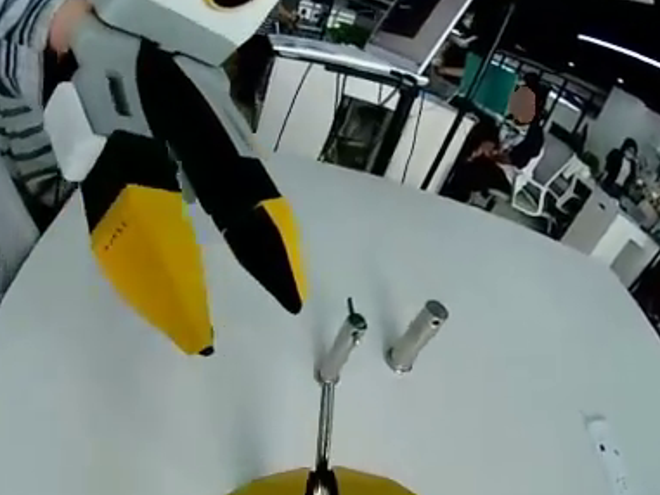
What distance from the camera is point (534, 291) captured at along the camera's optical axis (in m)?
0.48

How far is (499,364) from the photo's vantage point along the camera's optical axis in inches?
12.78

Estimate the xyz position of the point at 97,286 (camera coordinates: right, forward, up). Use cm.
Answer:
(-17.9, 24.1, -2.4)

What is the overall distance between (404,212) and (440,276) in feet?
0.45

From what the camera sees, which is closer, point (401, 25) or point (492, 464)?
point (492, 464)

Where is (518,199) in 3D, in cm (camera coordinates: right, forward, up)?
(126.9, 222.0, 36.0)

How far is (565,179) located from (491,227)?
3.16m

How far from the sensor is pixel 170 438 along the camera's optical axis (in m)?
0.17

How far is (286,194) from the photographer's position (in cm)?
44.4

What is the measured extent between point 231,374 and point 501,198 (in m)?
2.36

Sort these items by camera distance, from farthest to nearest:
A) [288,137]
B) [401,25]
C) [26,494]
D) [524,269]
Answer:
[288,137] → [401,25] → [524,269] → [26,494]

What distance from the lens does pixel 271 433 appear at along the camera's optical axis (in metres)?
0.20

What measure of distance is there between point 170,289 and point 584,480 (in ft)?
1.26

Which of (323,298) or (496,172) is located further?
(496,172)

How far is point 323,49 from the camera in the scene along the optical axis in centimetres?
55.1

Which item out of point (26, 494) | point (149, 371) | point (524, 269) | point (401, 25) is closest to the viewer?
point (26, 494)

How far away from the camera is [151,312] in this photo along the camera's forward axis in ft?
0.27

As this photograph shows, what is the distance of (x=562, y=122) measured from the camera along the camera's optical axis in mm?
4554

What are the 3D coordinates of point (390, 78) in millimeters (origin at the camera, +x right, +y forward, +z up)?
(104, 561, 286)

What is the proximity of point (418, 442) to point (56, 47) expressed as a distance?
310mm

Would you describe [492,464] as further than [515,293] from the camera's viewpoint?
No

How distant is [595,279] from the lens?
0.68m

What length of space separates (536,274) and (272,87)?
5.853ft
